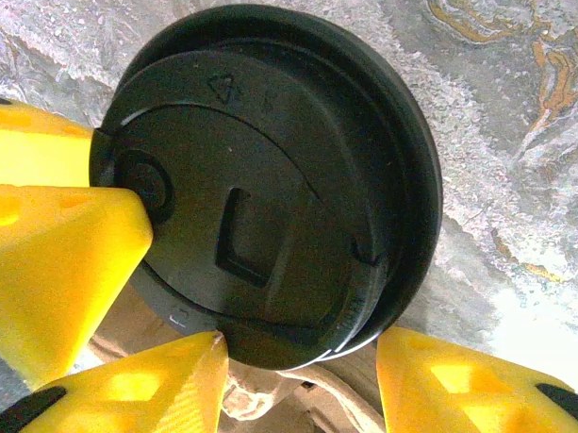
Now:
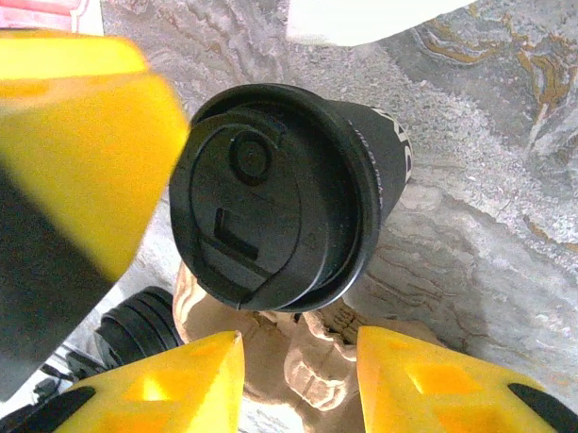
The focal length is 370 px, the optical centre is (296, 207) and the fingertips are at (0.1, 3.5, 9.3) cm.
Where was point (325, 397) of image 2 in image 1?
[246, 408]
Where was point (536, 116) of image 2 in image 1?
[534, 122]
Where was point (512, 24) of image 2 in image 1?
[537, 5]
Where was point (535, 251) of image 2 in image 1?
[494, 267]
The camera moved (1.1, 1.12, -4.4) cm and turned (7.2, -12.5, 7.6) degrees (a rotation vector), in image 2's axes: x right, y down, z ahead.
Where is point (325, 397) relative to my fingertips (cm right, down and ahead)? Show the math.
Match in image 1: (246, 408)
Lens distortion: small
With the camera's turn undone = (246, 408) rotated by (-7.2, 12.5, -7.6) degrees = (359, 473)
Parallax in y = 473 - 397 = 76 px
Pixels from centre = 473 - 207 = 266 px
Depth = (focal length · move down - pixels from centre · move ahead) / parallax = (370 · 1.12 - 266 · (-4.4)) / 76 = (414.4 - (-1170.4)) / 76 = 1584.8 / 76 = 20.9 cm
Right of the camera = (x - centre x) · depth / focal length = (325 - 296) · 20.9 / 370 = 1.6 cm
Down from the camera = (y - centre y) · depth / focal length = (397 - 207) · 20.9 / 370 = 10.7 cm
Offset = (right, down, depth) - fingertips = (1.6, 10.7, 20.9) - (0.1, 3.5, 9.3) = (1.5, 7.2, 11.6) cm
Between the fingers? no
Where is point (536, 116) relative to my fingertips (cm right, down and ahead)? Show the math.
Match in image 1: (534, 122)
Lens distortion: small
With the camera's turn undone = (534, 122) rotated by (-7.2, 12.5, -7.6) degrees = (645, 118)
Parallax in x = 645 - 536 = 109 px
Pixels from centre = 645 - 296 = 349 px
Depth = (focal length · move right - pixels from centre · move ahead) / parallax = (370 · 1.1 - 349 · (-4.4)) / 109 = (407 - (-1535.6)) / 109 = 1942.6 / 109 = 17.8 cm
Right of the camera ≈ 11.7 cm
Down from the camera ≈ -4.4 cm
Offset = (right, down, depth) - fingertips = (11.7, -4.4, 17.8) - (0.1, 3.5, 9.3) = (11.6, -7.9, 8.5) cm
Between the fingers? no
